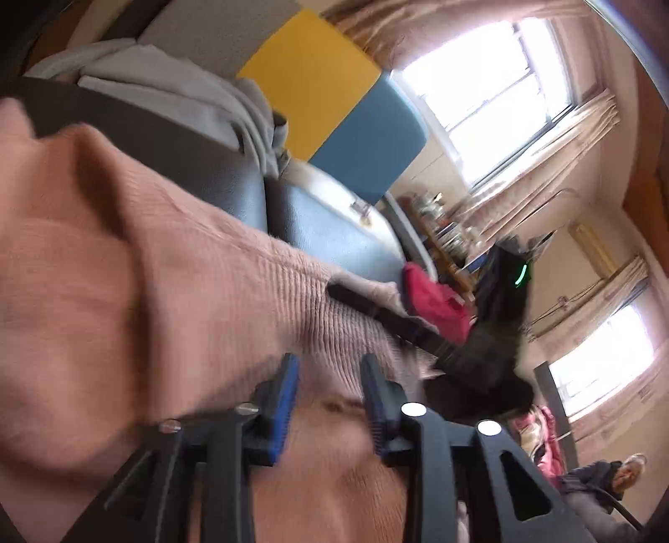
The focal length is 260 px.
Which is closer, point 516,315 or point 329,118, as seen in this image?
point 516,315

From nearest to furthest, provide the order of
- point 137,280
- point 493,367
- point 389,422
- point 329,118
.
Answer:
point 389,422
point 137,280
point 493,367
point 329,118

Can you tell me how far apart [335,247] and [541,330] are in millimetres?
3025

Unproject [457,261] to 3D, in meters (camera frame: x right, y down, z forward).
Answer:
(0.674, -0.158, 1.230)

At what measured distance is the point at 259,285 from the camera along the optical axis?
146 mm

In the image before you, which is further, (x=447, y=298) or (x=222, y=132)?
(x=447, y=298)

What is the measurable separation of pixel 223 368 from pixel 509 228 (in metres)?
1.938

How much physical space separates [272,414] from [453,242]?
142.2 centimetres

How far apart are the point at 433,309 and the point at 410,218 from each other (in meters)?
1.056

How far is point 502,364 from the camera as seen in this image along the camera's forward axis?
14.0cm

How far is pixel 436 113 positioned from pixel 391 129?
1.781ft

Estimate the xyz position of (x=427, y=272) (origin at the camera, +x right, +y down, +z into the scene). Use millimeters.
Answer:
(337, -65, 834)

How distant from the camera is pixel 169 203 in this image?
123 mm

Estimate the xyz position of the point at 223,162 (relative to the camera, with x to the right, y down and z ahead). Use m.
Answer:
(-0.122, -0.151, 0.259)

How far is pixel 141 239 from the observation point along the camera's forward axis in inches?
3.94

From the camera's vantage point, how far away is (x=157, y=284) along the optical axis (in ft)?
0.317

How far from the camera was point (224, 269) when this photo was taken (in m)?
0.133

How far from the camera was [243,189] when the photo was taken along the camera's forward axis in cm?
26.0

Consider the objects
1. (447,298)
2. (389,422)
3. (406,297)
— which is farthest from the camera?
(447,298)

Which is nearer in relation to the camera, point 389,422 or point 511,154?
point 389,422

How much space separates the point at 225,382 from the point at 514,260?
0.208 m

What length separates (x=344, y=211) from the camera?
0.708 metres

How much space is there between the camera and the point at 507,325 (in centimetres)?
15.4
